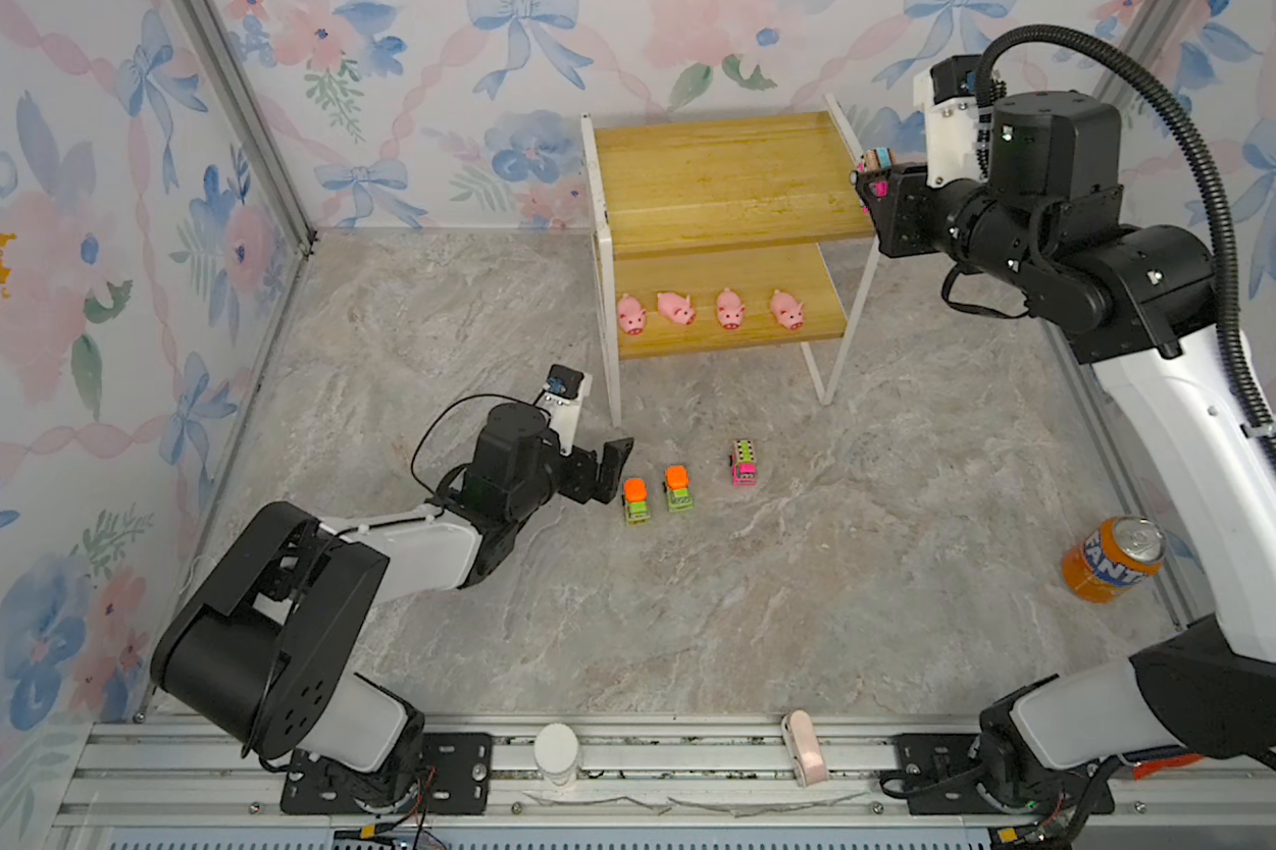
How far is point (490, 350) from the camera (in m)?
1.084
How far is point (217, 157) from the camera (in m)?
1.039
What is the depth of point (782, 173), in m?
0.824
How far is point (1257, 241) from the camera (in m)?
0.821
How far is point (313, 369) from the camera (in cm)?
106.9
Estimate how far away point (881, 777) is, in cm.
76.5
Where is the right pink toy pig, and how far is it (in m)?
(786, 310), 0.897 m
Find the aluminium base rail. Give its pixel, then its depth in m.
(578, 800), 0.746 m
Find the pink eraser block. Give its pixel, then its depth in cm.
(801, 726), 75.6 cm
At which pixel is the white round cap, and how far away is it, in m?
(557, 747), 0.706 m
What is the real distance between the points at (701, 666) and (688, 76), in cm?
74.3
